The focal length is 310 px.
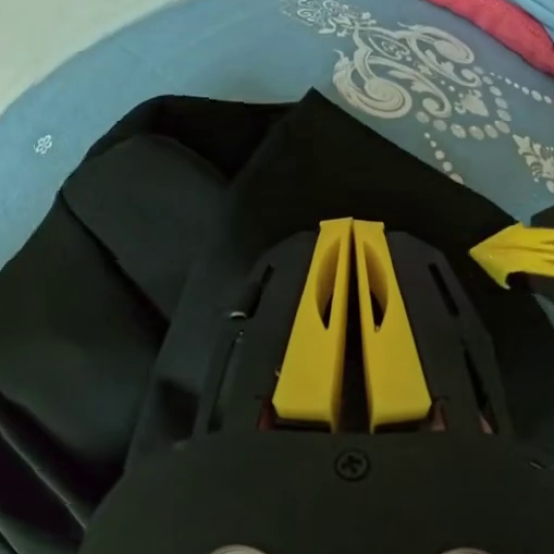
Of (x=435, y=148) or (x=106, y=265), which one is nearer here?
(x=106, y=265)

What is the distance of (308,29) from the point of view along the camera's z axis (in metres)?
0.254

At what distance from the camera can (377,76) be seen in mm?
233

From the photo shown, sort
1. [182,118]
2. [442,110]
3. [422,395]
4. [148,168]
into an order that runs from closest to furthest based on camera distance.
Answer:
[422,395] < [148,168] < [182,118] < [442,110]

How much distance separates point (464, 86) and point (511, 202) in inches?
5.58

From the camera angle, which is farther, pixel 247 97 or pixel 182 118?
pixel 247 97

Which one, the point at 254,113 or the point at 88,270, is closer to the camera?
the point at 88,270

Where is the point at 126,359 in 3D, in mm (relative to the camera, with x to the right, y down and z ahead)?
(-76, 42, 144)

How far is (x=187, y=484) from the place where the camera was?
5.3cm

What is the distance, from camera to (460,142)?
0.697ft

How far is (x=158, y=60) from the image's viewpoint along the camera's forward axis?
244 millimetres

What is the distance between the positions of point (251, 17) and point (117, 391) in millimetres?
358

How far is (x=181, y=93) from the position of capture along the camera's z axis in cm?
23.1

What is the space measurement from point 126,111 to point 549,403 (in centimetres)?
40.4

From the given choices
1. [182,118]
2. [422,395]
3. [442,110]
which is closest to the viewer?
[422,395]

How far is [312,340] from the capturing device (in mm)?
78

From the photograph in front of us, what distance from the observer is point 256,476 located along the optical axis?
52 millimetres

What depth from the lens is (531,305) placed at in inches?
6.32

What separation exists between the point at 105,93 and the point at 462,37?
0.414m

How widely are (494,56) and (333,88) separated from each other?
24.4 cm

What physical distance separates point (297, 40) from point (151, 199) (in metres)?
0.239

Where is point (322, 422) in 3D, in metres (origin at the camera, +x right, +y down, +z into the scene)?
(0.009, 0.033, 0.065)

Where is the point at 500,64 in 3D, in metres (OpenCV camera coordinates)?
(0.260, -0.258, 0.241)
